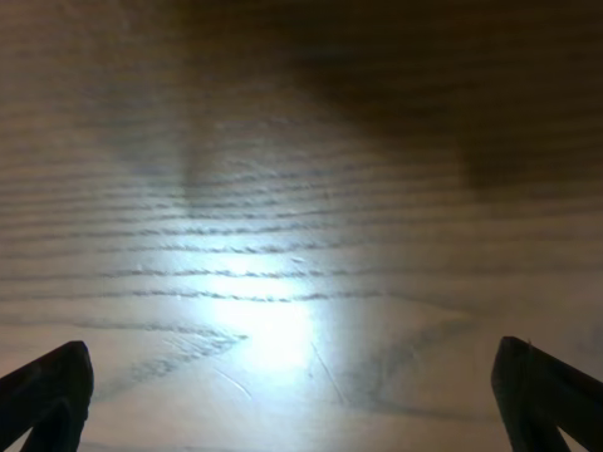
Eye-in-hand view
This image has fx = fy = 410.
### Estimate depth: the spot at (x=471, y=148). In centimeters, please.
13.0 centimeters

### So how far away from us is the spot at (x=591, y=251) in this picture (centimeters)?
14.3 centimeters

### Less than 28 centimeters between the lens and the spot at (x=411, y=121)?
Yes

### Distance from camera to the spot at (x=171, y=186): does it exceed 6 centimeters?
Yes

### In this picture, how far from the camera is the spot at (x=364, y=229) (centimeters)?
13.9 centimeters

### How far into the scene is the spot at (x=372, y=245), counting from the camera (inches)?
5.5 inches

